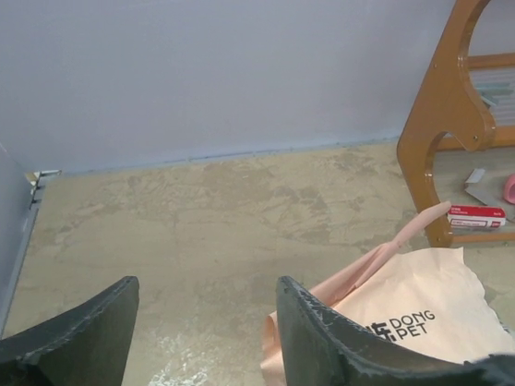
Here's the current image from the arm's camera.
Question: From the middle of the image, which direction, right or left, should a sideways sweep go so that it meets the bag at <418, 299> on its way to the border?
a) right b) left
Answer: a

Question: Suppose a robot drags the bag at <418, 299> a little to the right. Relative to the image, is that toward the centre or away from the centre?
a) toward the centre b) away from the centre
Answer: b

